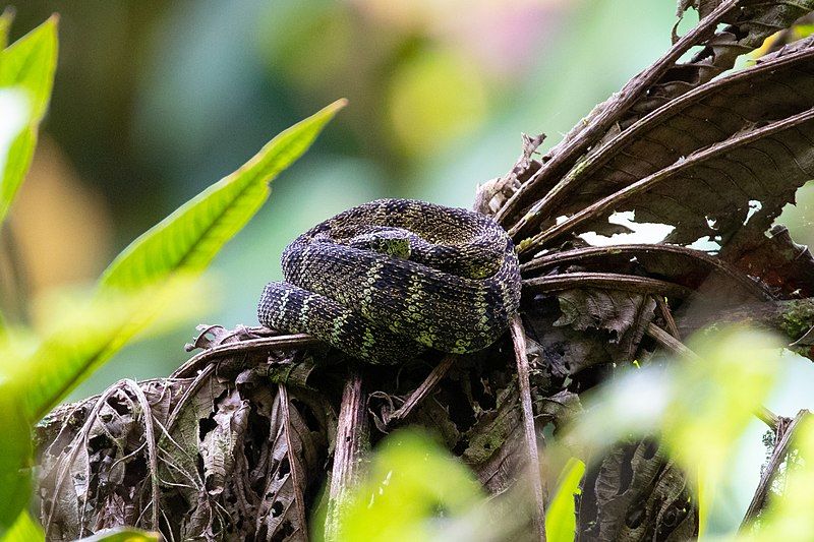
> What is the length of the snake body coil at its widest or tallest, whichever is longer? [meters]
0.172
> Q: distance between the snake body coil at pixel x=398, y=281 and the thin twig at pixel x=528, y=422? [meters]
0.130
